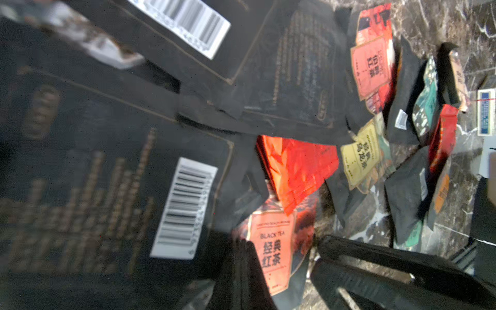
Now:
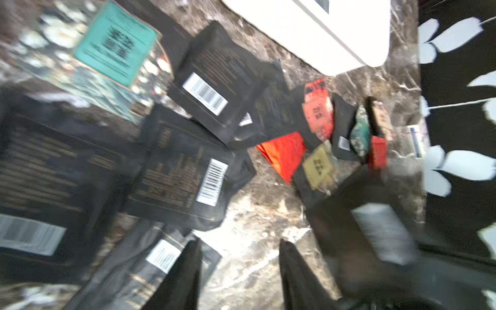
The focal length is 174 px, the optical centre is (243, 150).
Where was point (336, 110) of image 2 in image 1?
[400, 63]
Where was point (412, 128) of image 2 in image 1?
[486, 93]
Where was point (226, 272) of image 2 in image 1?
out of view
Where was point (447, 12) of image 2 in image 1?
out of view
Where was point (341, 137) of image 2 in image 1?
[400, 111]
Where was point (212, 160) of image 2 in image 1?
[182, 162]
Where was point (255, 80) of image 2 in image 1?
out of view
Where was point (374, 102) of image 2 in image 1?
[450, 53]
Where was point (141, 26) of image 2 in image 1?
out of view
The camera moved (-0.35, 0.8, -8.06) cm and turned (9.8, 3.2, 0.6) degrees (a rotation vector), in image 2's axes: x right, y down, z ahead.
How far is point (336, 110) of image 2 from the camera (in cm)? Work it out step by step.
Match in image 1: (400, 63)
Lens distortion: small, but non-square pixels can throw off triangulation
Depth by eye ≈ 25.8 cm
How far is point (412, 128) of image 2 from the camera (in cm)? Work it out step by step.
Match in image 1: (486, 93)
Lens distortion: small
Corrected for the turn = (486, 93) rotated by (-9.8, -3.2, -0.6) degrees = (451, 125)
Parallax in x = 451 − 412 = 39 px
Pixels from centre = 451 − 243 = 208 px
Depth = (focal length × move right − pixels from centre × move ahead) ÷ parallax = (174 × (-0.35) − 208 × (-8.06)) ÷ 39 = (-60.9 − (-1676.48)) ÷ 39 = 1615.58 ÷ 39 = 41.4 cm
